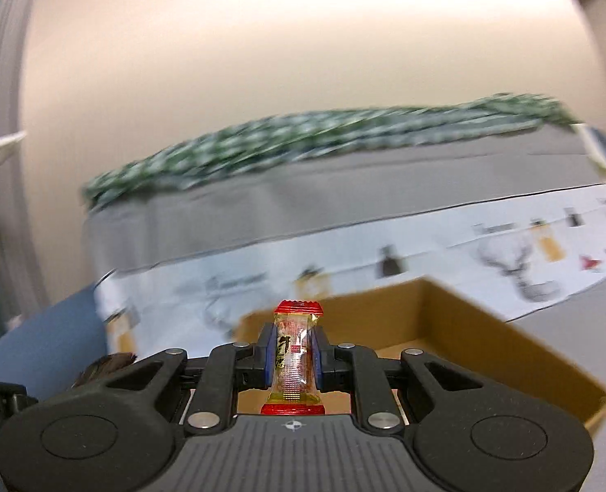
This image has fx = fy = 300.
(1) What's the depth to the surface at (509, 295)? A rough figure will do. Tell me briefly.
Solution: That's 53 cm.
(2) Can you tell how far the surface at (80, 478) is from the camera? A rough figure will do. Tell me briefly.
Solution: Somewhere near 3 cm.
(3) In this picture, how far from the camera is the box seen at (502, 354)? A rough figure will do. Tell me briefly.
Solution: The camera is 25 cm from the box seen at (502, 354).
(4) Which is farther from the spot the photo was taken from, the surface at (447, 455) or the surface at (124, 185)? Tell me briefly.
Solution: The surface at (124, 185), I'd say.
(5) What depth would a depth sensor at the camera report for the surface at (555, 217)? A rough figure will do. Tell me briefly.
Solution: It's about 62 cm away.
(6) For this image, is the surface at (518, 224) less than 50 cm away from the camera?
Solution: No.
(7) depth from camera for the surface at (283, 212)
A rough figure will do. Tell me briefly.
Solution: Roughly 64 cm from the viewpoint.
